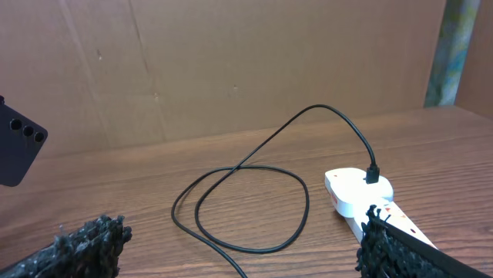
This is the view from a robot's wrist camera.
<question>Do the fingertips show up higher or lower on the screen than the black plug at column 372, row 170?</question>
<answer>Lower.</answer>
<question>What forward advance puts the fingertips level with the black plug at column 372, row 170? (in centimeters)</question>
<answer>18.4cm.</answer>
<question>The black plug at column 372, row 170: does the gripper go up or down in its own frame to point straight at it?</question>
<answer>Down.</answer>
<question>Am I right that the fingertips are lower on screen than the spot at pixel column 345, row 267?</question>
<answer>No.</answer>
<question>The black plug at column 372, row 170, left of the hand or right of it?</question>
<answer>Right.</answer>
